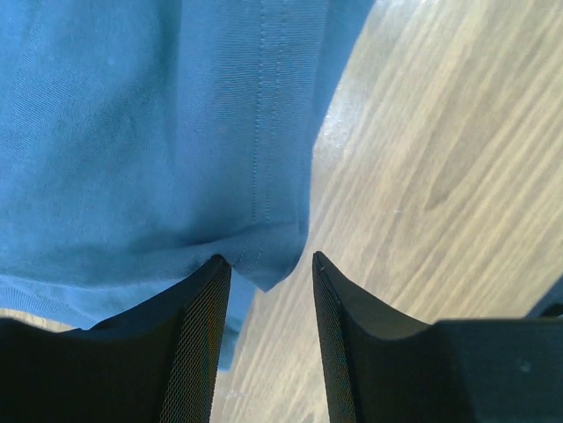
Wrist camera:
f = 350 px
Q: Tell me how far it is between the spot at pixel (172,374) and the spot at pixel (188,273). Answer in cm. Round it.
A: Somewhere around 9 cm.
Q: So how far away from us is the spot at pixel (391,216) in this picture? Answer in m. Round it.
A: The spot at pixel (391,216) sits about 0.18 m away.
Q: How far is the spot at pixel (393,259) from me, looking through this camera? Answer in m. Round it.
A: The depth is 0.19 m.
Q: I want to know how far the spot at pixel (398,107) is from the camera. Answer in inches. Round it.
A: It's roughly 6 in from the lens.
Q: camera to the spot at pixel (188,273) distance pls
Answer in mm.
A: The camera is 160 mm from the spot at pixel (188,273).
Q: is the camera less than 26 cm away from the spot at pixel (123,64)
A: yes
